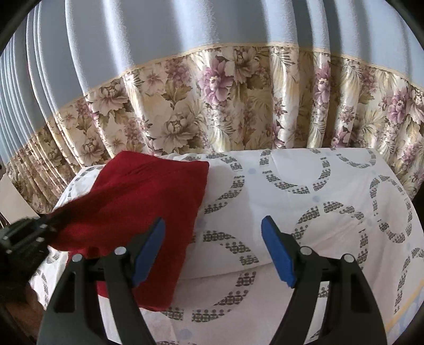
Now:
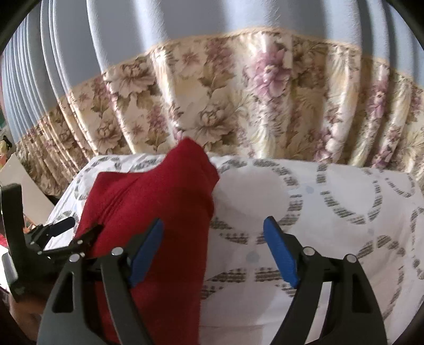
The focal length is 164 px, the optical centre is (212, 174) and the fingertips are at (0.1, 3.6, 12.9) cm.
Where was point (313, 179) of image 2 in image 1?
[257, 162]
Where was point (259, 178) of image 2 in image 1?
[210, 167]
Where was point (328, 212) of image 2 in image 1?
[270, 186]
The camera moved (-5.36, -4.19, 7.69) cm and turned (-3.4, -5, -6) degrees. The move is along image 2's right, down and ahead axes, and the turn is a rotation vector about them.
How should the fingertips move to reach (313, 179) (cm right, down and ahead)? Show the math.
Same point in image 1: (257, 162)
Lens distortion: too large to triangulate
Depth by eye: about 25.3 cm
Right of the camera: about 18.1 cm
Down from the camera: about 1.0 cm
From the fingertips = (right, down, depth) - fingertips = (18.1, 1.0, 25.3) - (0.1, 3.6, 12.9) = (18.0, -2.6, 12.4) cm
Between the fingers? no
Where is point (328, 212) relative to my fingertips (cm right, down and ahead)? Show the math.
Same point in image 1: (270, 186)
Lens distortion: too large to triangulate
Depth by eye: about 20.3 cm
Right of the camera: about 18.3 cm
Down from the camera: about 6.0 cm
From the fingertips = (right, down, depth) - fingertips = (18.3, 6.0, 20.3) - (0.1, 3.6, 12.9) = (18.2, 2.4, 7.4) cm
Between the fingers? no
